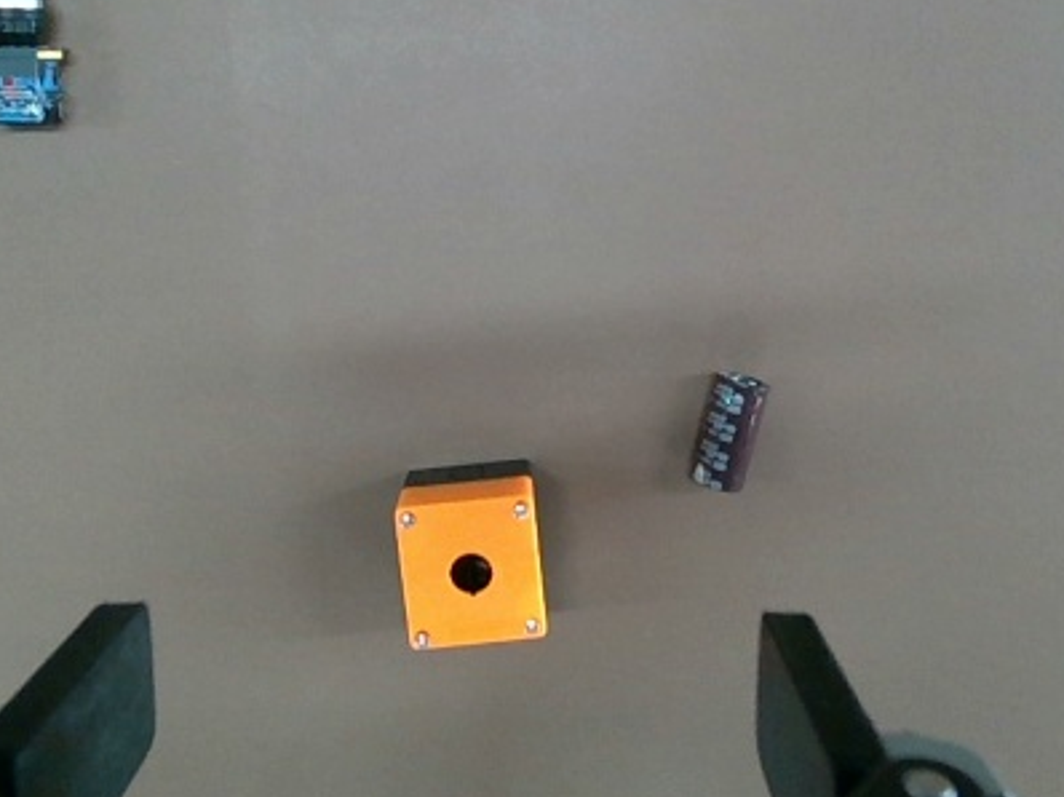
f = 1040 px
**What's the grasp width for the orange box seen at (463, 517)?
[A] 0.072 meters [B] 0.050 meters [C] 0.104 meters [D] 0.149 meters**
A

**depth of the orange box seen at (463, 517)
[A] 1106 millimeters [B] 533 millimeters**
B

